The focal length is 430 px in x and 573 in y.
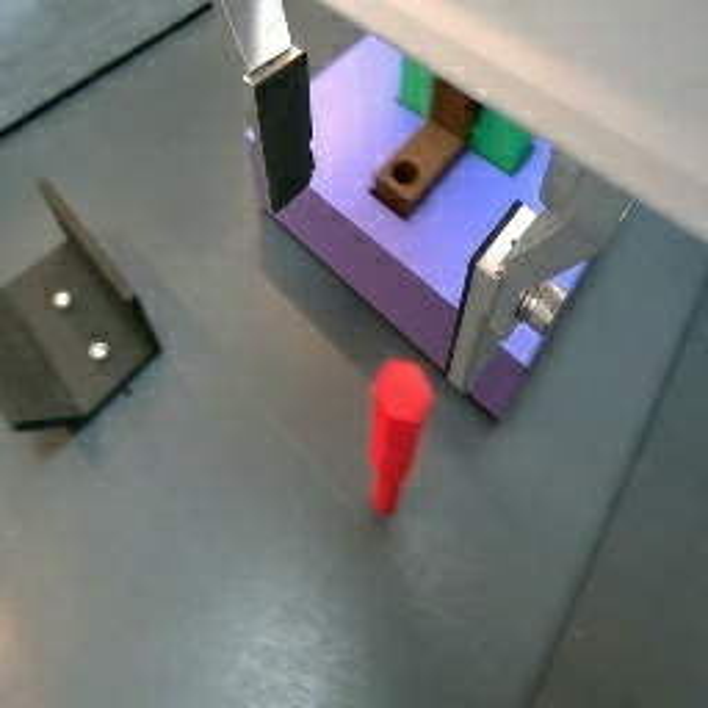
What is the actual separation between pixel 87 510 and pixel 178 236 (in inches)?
6.65

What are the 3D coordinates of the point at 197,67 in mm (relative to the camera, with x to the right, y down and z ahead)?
(-154, -223, 446)

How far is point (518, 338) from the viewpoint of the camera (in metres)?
0.238

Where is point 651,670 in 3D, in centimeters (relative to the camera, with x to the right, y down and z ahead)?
(13.3, 10.3, 18.6)

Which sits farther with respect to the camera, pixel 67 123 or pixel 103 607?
pixel 67 123

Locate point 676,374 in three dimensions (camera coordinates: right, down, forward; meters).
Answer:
(0.216, 0.010, 0.280)

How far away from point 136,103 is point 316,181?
245 mm

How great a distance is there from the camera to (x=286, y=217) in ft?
1.105

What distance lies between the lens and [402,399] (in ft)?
0.563

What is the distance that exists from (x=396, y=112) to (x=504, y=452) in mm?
202

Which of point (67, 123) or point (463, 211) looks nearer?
point (463, 211)

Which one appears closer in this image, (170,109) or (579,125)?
(579,125)

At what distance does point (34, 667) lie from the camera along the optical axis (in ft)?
0.722

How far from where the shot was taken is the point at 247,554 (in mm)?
243

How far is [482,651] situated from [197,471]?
0.584 ft

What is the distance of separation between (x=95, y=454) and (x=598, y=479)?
1.022ft

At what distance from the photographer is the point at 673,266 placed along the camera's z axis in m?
0.331

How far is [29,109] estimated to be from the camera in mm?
408

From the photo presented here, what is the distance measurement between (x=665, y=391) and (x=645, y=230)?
0.399 feet

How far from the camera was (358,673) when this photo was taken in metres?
0.219

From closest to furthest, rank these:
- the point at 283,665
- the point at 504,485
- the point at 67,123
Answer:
1. the point at 283,665
2. the point at 504,485
3. the point at 67,123

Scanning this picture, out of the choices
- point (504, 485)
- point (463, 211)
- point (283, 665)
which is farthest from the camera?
point (463, 211)

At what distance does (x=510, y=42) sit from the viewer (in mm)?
66
